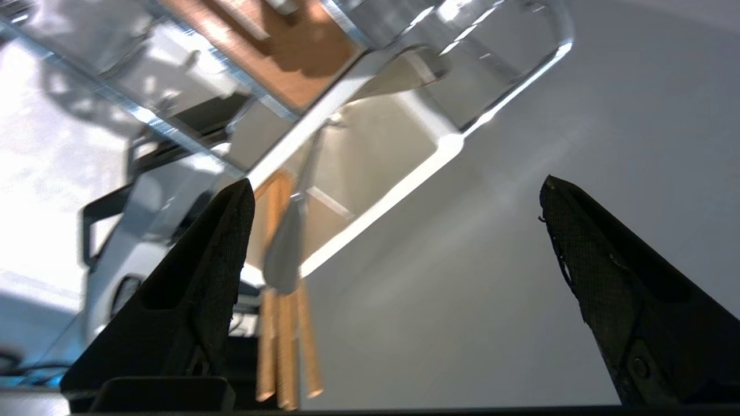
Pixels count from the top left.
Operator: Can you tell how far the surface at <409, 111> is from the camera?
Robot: roughly 8.3 in
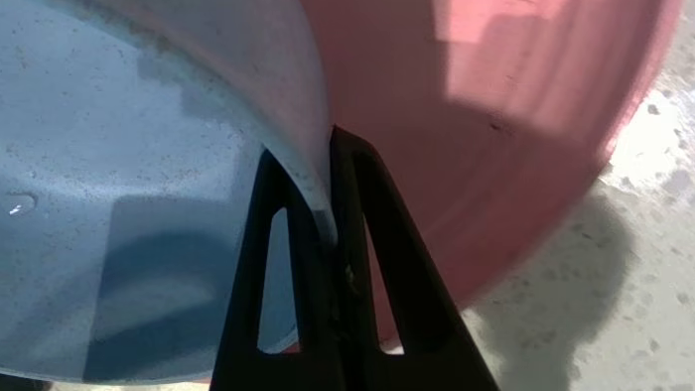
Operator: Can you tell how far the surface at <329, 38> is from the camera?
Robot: roughly 7.0 in
